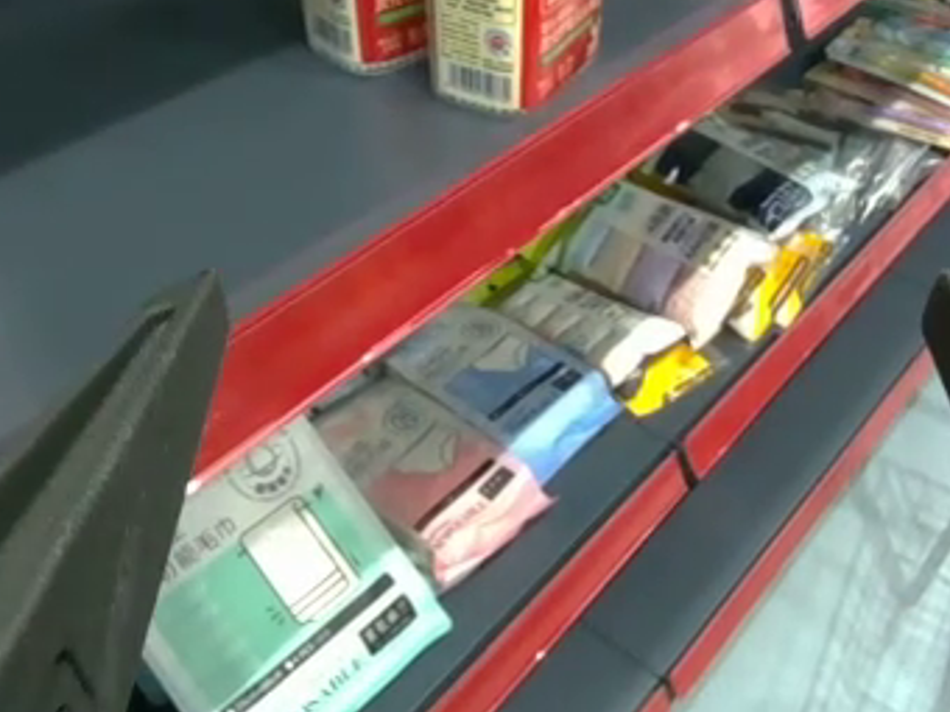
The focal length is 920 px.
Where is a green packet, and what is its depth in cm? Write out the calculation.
Pixel: (300, 615)
Edges: (168, 692), (385, 529)
Span in the image = sqrt((385 - 168)^2 + (692 - 529)^2) = 271 px
Real span: about 17.1 cm
Depth = focal length * real span / span in the image = 920 * 17.1 / 271 = 58.1 cm
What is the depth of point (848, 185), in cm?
91.3
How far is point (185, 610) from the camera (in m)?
0.585
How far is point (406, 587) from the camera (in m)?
0.652
